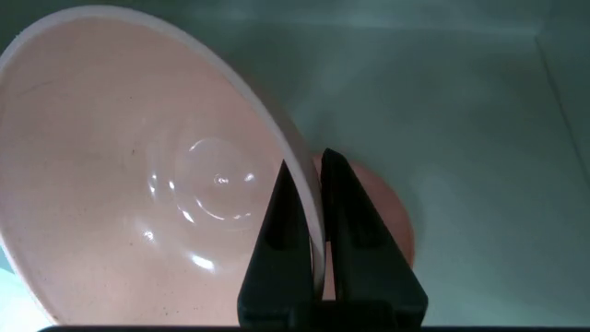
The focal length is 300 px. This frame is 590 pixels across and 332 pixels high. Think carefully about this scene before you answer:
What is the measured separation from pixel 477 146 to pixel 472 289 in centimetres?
14.0

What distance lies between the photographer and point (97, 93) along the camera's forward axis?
0.13m

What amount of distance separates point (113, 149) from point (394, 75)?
1.055 feet

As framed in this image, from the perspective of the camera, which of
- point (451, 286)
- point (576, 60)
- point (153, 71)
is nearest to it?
point (153, 71)

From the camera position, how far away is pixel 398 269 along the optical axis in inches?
2.79

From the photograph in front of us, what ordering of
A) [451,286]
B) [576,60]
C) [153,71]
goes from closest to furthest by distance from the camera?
[153,71], [451,286], [576,60]

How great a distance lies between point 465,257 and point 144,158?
0.23m

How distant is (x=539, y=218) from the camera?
23.2 centimetres

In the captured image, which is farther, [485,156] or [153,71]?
[485,156]

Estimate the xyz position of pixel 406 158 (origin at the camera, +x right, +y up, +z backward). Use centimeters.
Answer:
(11.0, 0.8, -29.1)

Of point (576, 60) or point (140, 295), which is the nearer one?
point (140, 295)

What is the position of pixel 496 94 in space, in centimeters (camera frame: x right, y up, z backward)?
(22.2, 7.8, -32.5)

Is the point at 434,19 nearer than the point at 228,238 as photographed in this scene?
No

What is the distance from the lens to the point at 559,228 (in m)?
0.23

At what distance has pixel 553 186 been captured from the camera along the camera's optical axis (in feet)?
0.81

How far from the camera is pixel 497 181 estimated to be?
25.8cm

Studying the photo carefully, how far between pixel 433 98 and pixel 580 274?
0.20 metres

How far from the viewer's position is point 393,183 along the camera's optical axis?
10.88 inches

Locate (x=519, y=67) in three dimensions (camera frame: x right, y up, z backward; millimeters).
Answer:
(264, 115, -345)

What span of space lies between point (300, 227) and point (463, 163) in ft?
0.82

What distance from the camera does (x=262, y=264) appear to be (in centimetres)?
7.3

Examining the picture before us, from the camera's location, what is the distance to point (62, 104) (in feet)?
0.42

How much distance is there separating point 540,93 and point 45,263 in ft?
1.43
